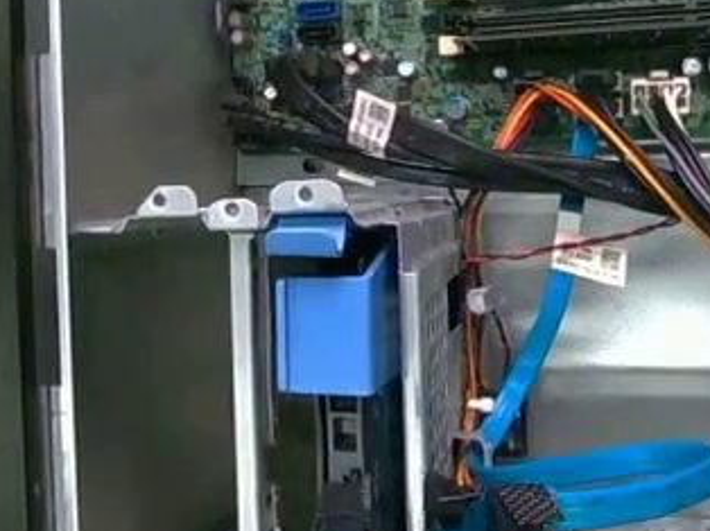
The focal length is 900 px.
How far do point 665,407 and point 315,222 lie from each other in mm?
197

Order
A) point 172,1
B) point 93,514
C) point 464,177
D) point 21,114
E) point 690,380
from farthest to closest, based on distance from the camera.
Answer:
1. point 690,380
2. point 172,1
3. point 464,177
4. point 93,514
5. point 21,114

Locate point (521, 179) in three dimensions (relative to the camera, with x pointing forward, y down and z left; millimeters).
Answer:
(268, -26, -50)

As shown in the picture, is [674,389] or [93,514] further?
[674,389]

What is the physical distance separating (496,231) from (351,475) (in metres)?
0.160

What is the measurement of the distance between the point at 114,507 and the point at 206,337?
9.1 cm

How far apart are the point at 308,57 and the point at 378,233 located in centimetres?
12.8

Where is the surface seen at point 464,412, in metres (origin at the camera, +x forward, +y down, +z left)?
(0.277, 0.044, -0.033)

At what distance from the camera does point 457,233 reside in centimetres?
27.7

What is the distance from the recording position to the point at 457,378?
26.7 centimetres

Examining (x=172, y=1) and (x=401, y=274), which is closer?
(x=401, y=274)

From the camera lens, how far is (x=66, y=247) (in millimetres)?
207

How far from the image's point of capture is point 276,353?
21.1cm

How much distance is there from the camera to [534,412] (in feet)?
1.152

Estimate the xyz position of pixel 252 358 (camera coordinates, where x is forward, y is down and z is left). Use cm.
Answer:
(21.1, 2.1, 2.4)

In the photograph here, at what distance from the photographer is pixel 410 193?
0.262 meters

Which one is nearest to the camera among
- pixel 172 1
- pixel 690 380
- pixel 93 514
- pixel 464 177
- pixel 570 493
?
pixel 570 493

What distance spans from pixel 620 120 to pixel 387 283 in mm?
136

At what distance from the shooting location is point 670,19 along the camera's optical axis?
29.6 centimetres

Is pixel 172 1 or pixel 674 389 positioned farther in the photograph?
pixel 674 389

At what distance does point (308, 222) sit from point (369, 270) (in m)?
0.018

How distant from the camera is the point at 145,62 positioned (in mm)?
277

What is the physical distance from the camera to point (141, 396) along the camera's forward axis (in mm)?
286
